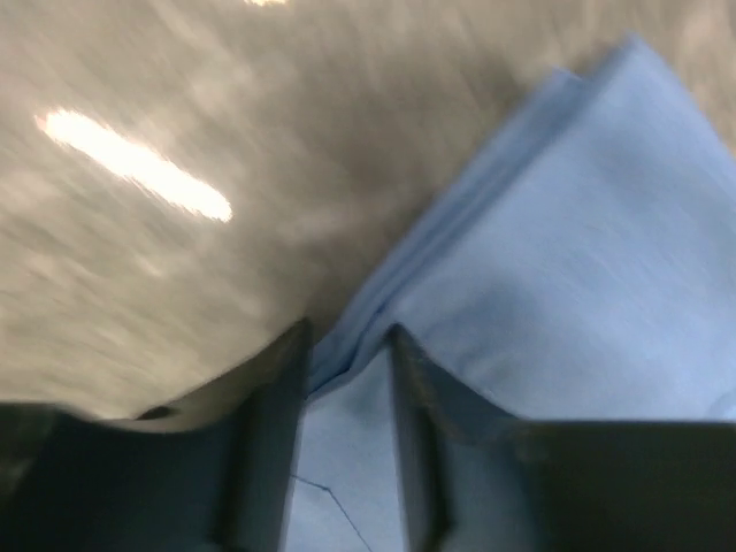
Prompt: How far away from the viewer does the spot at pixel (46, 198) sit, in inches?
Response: Around 4.9 inches.

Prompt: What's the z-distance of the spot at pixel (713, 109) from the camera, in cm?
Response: Around 13.8 centimetres.

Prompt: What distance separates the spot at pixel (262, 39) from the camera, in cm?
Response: Around 11.4 centimetres.

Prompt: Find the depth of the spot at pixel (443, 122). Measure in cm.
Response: Around 12.9 centimetres.

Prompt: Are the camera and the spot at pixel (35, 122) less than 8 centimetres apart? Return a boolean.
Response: False

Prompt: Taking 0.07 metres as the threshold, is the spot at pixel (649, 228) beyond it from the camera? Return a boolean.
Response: True

